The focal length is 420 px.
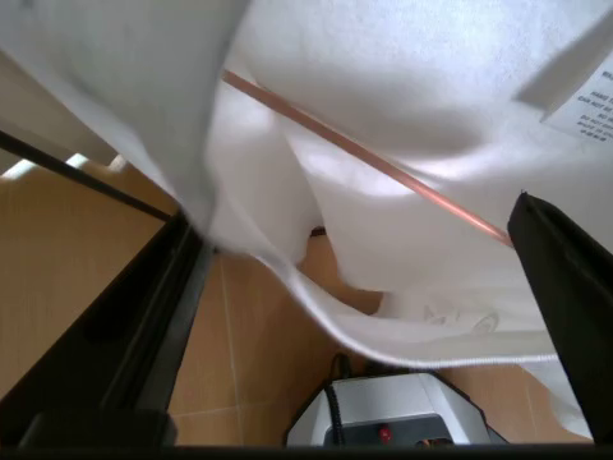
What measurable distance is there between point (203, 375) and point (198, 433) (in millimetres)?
161

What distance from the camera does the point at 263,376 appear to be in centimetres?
121.8

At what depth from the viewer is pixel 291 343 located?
1232 mm

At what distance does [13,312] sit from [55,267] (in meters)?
0.181

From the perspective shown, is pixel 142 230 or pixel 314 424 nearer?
pixel 314 424

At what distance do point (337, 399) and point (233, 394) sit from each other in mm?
394

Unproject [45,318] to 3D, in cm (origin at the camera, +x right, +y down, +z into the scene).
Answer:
(-79.8, 27.3, 132.6)

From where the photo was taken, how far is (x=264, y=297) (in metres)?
1.272

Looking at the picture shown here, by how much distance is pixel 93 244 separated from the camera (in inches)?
53.66

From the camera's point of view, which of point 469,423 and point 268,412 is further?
point 268,412

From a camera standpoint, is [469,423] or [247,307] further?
[247,307]

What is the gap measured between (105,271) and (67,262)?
0.446 ft

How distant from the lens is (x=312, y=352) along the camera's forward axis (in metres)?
1.218

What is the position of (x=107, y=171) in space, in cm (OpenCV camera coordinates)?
(-62.9, -18.6, 136.9)

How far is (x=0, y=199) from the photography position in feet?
4.728

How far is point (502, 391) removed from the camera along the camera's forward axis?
44.50 inches

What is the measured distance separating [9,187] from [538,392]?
1772 millimetres

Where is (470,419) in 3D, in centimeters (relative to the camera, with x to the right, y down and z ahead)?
(37.2, 42.9, 91.1)

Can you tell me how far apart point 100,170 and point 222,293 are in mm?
557

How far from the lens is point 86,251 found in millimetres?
1361

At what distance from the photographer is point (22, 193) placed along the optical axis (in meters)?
1.436
